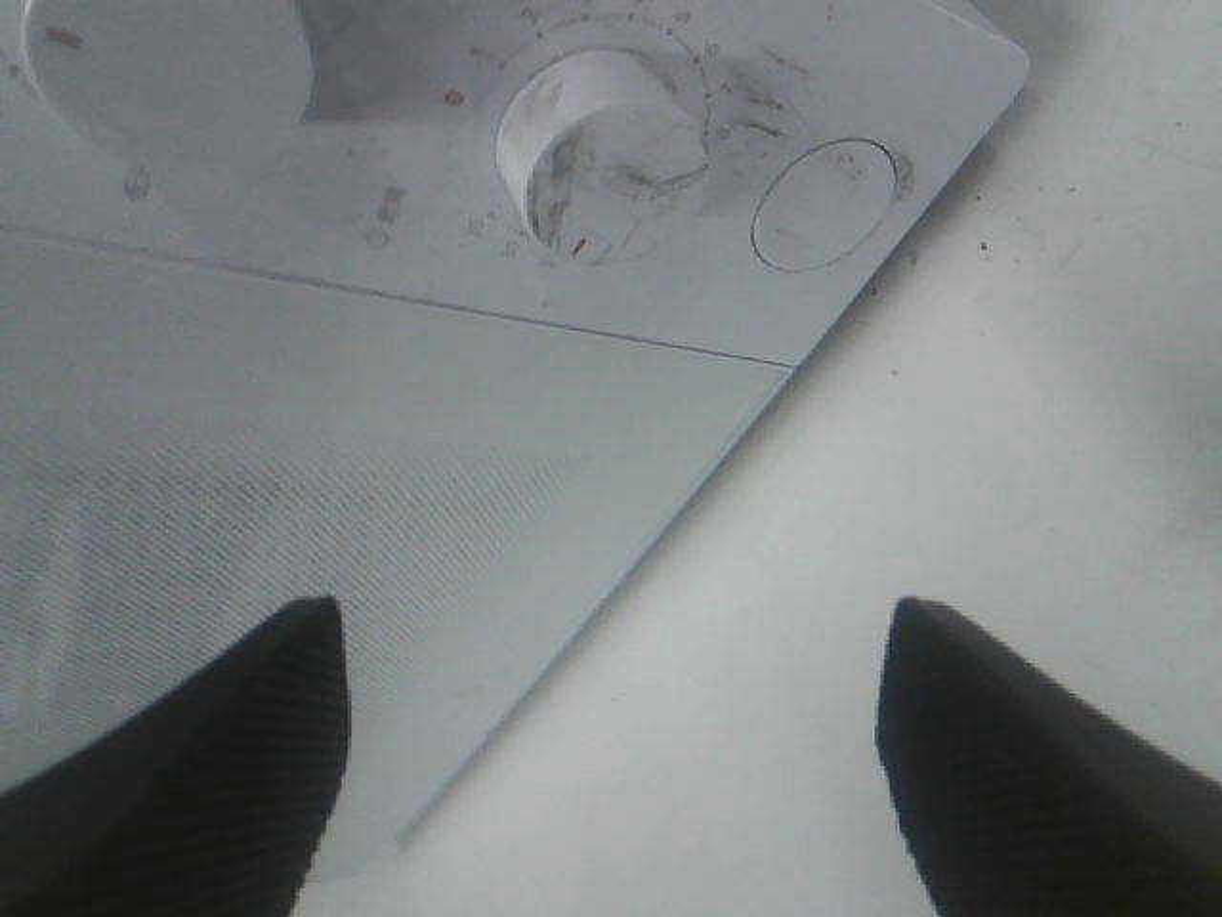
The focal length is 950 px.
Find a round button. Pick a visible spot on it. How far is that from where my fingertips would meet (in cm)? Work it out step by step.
Where the fingertips would meet: pixel (611, 670), depth ≈ 12.0 cm
Round button: pixel (825, 201), depth ≈ 21.6 cm
Forward = object depth - fingertip depth = 21.6 - 12.0 = 9.6 cm
Right of the fingertips ≈ 4.8 cm
Down from the fingertips ≈ -8.1 cm
Distance = √(forward² + right² + down²) = √(9.6² + 4.8² + (-8.1)²) = 13.4 cm
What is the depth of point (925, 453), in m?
0.246
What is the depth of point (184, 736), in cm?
8.4
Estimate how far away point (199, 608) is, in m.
0.252
